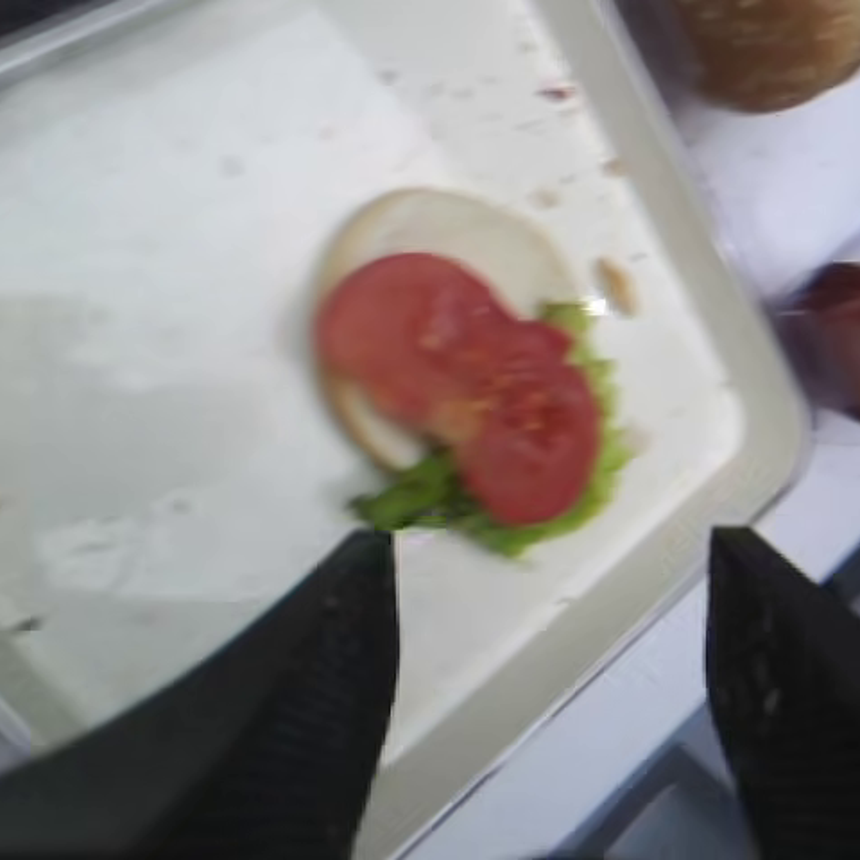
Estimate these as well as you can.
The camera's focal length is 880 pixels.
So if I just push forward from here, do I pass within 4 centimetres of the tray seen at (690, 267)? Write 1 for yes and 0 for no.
0
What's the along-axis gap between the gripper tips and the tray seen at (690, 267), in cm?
Approximately 20.2 centimetres
